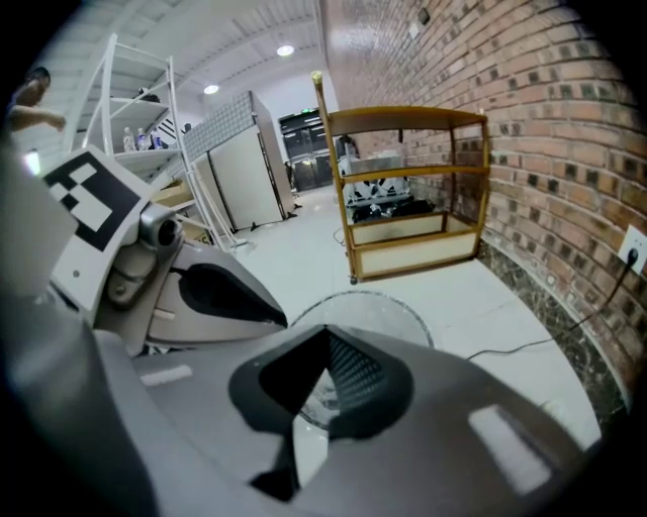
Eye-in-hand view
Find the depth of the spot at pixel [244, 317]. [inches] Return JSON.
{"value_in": 4.3}

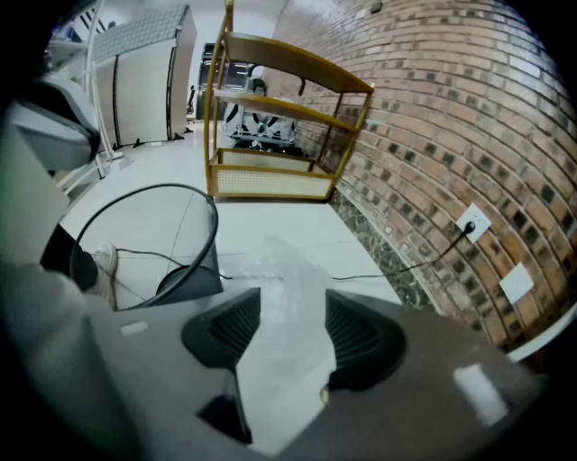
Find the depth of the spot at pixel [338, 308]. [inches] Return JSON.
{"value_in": 3.1}

